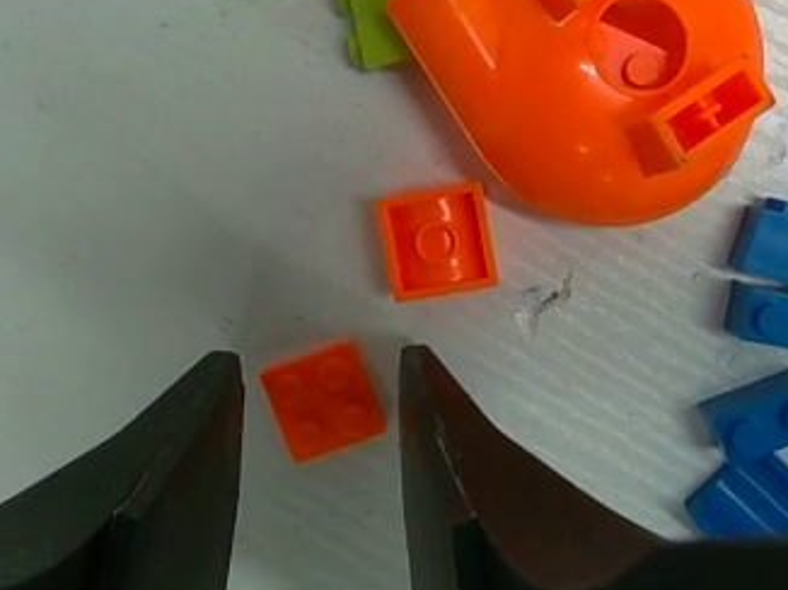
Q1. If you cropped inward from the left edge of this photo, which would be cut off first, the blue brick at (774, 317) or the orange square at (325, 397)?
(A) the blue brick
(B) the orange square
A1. (B)

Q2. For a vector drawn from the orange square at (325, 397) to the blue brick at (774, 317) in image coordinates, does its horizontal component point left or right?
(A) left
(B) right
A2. (B)

